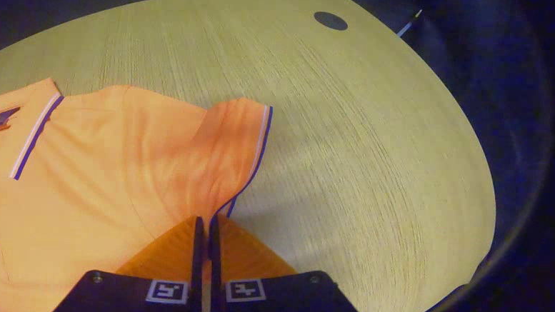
the camera and the surface at <280, 158> less than 0.08 m apart?
no
Work out whether the surface at <335, 173> or the surface at <276, 221> is the more distant one.
surface at <335, 173>
Which object, the surface at <48, 174> or the surface at <388, 46>, has more distance to the camera?
surface at <388, 46>
The surface at <335, 173> to the surface at <48, 174>, how far in m? Leave out the unit.
0.230
What's the straight distance from the surface at <276, 221> over to the surface at <280, 158> in m? Leave out the unit.
0.053
